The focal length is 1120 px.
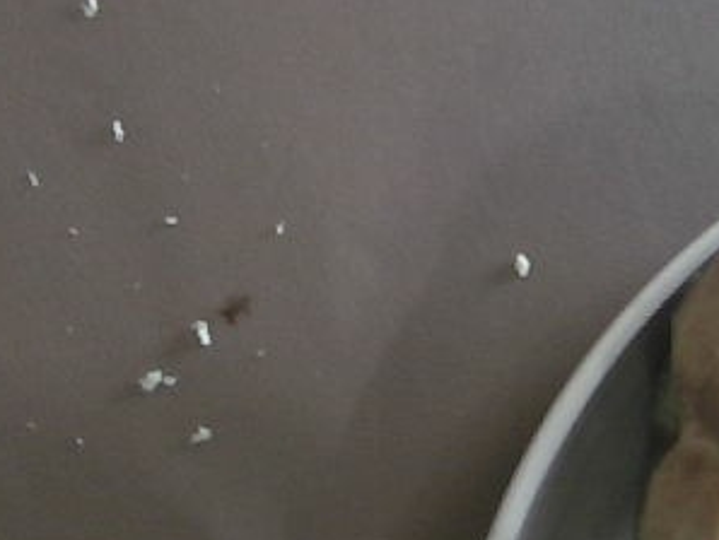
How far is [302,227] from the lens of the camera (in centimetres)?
17.8

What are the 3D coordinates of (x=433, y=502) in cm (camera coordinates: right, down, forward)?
(1.2, 3.7, 18.5)

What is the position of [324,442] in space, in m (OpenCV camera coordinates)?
(-0.005, 0.027, 0.180)

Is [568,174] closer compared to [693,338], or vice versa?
[693,338]

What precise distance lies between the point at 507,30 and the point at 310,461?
0.255 feet

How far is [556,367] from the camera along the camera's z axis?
190 mm

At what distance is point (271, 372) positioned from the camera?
0.584 ft

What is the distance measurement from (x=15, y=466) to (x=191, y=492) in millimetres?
26

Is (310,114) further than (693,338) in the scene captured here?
Yes

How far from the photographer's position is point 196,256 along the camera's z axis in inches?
6.86

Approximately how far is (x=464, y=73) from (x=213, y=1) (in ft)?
0.140

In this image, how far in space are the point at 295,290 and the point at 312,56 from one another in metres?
0.037

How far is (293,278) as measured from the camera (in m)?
0.178

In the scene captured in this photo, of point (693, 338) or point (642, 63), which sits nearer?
point (693, 338)

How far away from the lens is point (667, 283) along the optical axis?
0.187 m

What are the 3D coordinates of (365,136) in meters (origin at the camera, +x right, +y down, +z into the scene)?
(0.001, -0.022, 0.180)

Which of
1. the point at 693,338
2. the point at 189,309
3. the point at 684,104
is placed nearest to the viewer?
the point at 693,338

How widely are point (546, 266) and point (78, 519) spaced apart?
0.275ft

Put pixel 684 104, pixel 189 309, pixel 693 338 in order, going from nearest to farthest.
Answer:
pixel 693 338 < pixel 189 309 < pixel 684 104

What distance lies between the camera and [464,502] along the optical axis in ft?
0.613

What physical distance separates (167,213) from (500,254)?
2.17 inches

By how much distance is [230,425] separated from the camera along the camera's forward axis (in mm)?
177

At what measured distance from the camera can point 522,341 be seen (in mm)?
189
